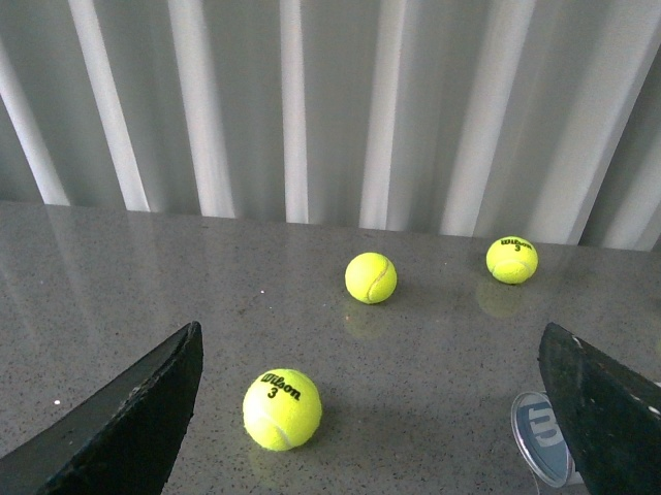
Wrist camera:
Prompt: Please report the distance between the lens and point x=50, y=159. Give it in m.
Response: Around 0.70 m.

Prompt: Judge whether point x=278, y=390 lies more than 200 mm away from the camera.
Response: Yes.

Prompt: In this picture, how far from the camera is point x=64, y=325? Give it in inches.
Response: Its depth is about 19 in.

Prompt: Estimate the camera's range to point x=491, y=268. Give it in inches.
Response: Roughly 23 in from the viewpoint.

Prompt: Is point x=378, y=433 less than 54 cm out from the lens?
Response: Yes.

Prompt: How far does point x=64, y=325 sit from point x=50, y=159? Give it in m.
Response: My estimate is 0.37 m.

